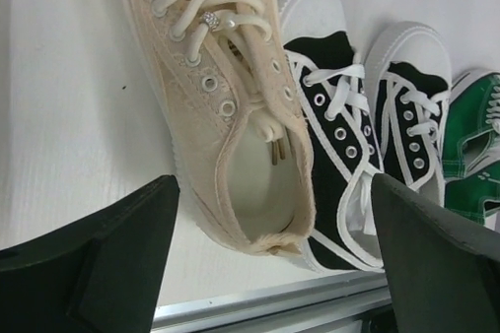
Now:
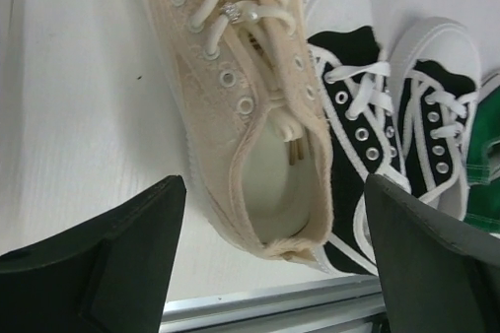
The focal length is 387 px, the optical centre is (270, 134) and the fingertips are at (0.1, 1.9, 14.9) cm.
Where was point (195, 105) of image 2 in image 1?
[180, 110]
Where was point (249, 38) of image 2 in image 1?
[228, 45]
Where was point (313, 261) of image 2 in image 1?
[298, 255]
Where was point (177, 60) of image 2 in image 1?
[160, 68]
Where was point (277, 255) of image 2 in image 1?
[264, 251]
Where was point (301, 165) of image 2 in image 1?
[283, 164]
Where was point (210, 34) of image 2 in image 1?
[191, 43]
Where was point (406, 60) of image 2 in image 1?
[381, 63]
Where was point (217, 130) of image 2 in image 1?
[201, 133]
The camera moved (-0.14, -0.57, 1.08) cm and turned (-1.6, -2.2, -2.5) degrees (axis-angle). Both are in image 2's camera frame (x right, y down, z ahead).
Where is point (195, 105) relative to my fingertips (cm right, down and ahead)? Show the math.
Match in image 1: (180, 110)
Lens distortion: small
With the camera's turn undone = (180, 110) rotated by (1.6, 2.2, 2.5) degrees = (197, 96)
Shift in y = 96 − 105 = -9 px, too small to triangulate
Depth ≈ 19.4 cm
Right of the camera = (x − centre x) × depth / focal length = (195 − 270) × 19.4 / 387 = -3.8 cm
Down from the camera = (y − centre y) × depth / focal length = (105 − 134) × 19.4 / 387 = -1.5 cm
From the fingertips = (right, down, depth) − fingertips = (-3.8, -1.5, 19.4) − (0.1, 1.9, 14.9) = (-3.9, -3.4, 4.5) cm
Between the fingers? no
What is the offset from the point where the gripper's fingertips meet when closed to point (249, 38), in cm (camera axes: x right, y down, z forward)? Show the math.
Match in image 1: (228, 45)
Lens distortion: small
With the camera's turn undone = (228, 45) rotated by (1.6, 2.2, 2.5) degrees = (247, 32)
Shift in y = 32 − 38 = -6 px, too small to triangulate
Depth ≈ 18.7 cm
Right of the camera = (x − centre x) × depth / focal length = (249 − 270) × 18.7 / 387 = -1.0 cm
Down from the camera = (y − centre y) × depth / focal length = (38 − 134) × 18.7 / 387 = -4.6 cm
From the fingertips = (right, down, depth) − fingertips = (-1.0, -4.6, 18.7) − (0.1, 1.9, 14.9) = (-1.1, -6.5, 3.8) cm
Between the fingers? no
